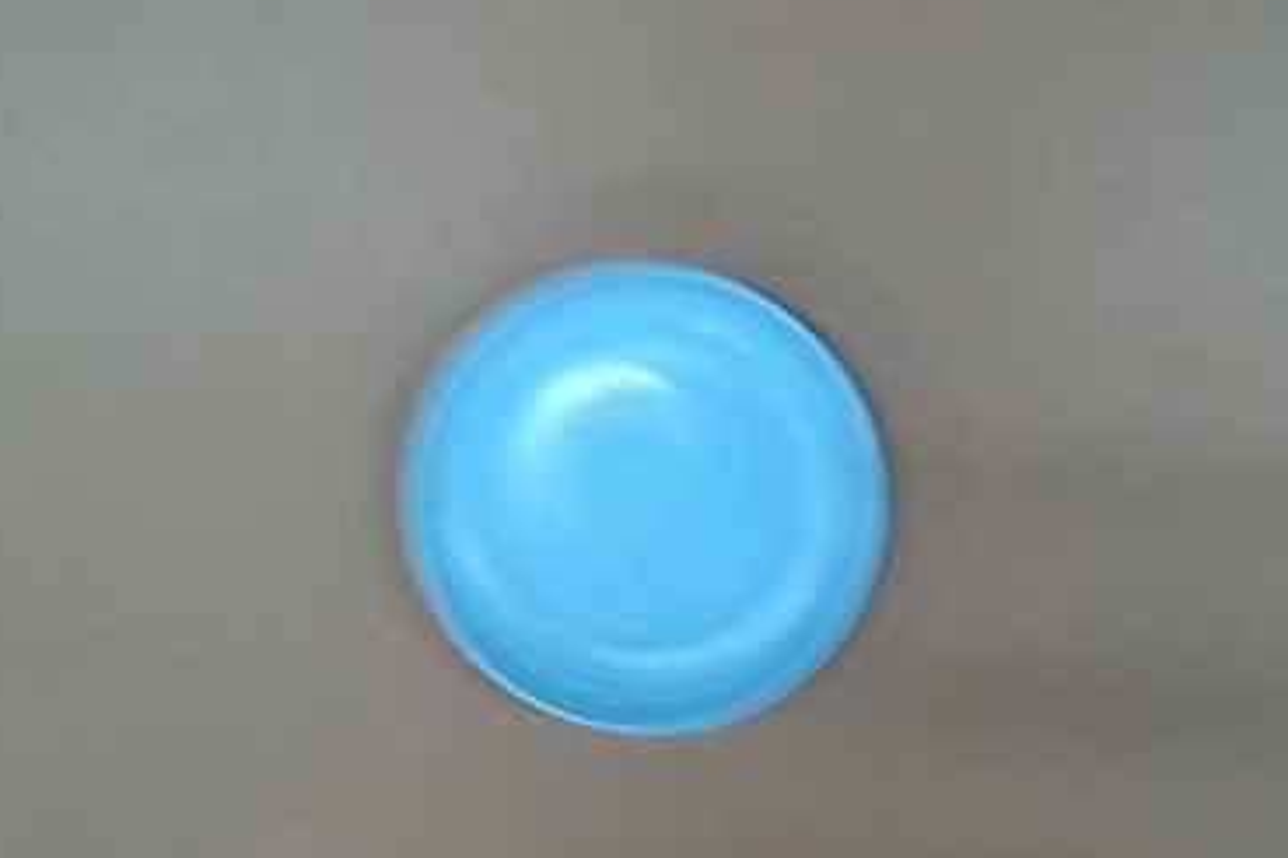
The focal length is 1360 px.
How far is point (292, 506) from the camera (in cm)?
59.5
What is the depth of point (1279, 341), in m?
0.589
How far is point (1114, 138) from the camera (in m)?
0.570
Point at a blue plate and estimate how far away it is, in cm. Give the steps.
Position in the image: (645, 495)
Endpoints: (404, 499), (887, 499)
Size in pixels = 887 - 404 = 483 px
Real size ≈ 20.3 cm
Depth = focal length · real size / size in pixels = 1360 · 20.3 / 483 = 57.2 cm
